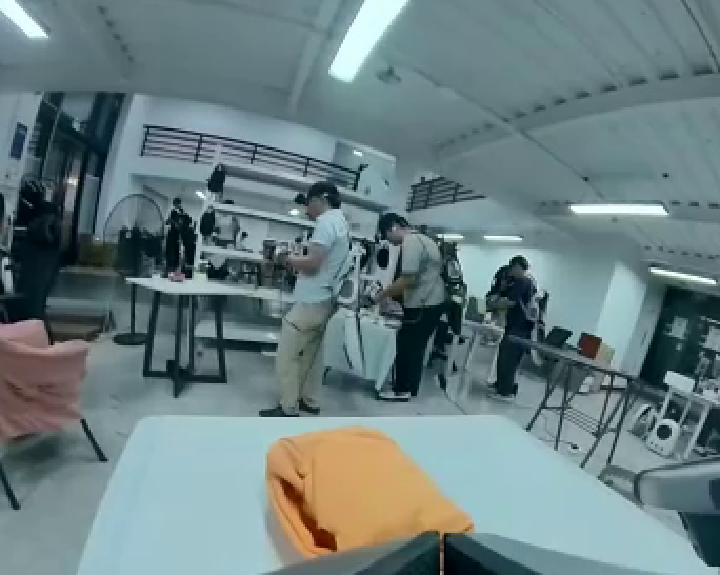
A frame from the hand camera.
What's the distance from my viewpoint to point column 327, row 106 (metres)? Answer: 3.75 meters.
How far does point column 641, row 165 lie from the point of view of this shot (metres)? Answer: 2.49 meters.
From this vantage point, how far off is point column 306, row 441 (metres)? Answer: 0.34 meters.
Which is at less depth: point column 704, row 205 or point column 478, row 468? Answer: Point column 478, row 468.
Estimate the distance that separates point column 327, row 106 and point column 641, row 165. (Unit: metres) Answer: 3.44 meters.
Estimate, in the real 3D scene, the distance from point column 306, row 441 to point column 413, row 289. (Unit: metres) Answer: 2.32 meters.
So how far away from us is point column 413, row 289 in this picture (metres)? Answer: 2.60 meters.
